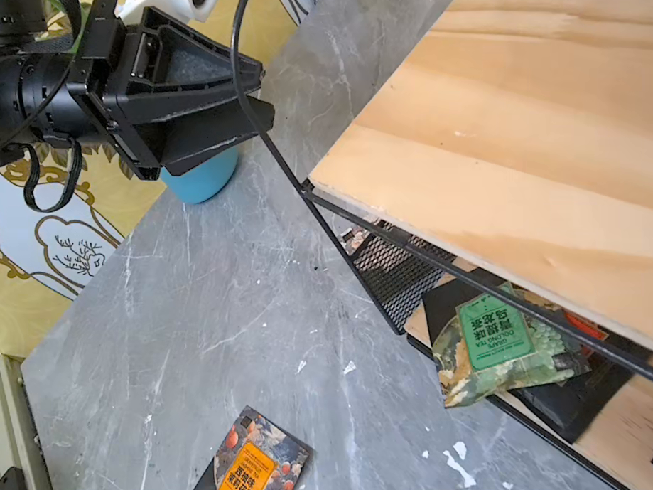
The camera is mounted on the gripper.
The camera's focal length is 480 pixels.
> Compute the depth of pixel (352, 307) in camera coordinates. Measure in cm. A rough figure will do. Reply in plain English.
From where the picture was taken, pixel (352, 307) is about 40 centimetres away.
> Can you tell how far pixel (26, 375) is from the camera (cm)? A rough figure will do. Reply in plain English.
The picture puts pixel (26, 375) at a depth of 58 centimetres.
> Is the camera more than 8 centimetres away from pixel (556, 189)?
Yes.
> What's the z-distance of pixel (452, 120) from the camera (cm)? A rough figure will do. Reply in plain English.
In this image, the depth of pixel (452, 120) is roughly 22 centimetres.
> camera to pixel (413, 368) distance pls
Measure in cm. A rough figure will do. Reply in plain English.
The distance between the lens and pixel (413, 368) is 35 centimetres.
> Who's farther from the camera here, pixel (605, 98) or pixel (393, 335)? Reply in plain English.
Of pixel (605, 98) and pixel (393, 335), the one farther from the camera is pixel (393, 335).
